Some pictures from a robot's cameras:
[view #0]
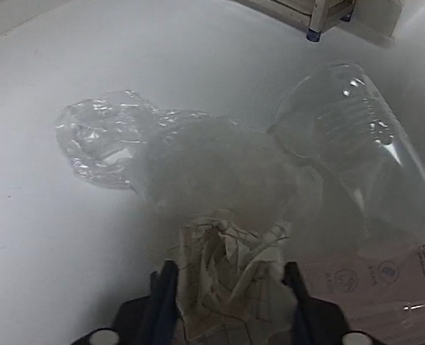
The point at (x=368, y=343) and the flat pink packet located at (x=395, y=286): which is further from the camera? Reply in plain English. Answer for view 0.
The flat pink packet located at (x=395, y=286) sits farther back.
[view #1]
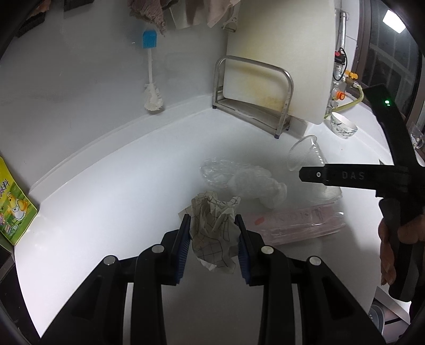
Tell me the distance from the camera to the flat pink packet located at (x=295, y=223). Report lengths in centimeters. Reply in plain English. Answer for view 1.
Close to 21.3 centimeters.
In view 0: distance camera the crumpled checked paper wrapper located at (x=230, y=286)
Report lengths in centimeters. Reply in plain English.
Around 11.3 centimeters.
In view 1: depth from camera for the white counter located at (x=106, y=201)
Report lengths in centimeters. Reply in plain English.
22.0 centimeters.
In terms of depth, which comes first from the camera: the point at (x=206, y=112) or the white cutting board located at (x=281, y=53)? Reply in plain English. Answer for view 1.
Closer: the white cutting board located at (x=281, y=53)
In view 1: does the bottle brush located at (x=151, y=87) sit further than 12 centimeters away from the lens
yes
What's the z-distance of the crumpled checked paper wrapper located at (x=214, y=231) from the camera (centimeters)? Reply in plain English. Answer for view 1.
The camera is 11.0 centimeters from the crumpled checked paper wrapper located at (x=214, y=231).
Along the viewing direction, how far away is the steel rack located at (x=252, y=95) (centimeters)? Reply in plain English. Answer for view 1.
Around 35.8 centimeters.
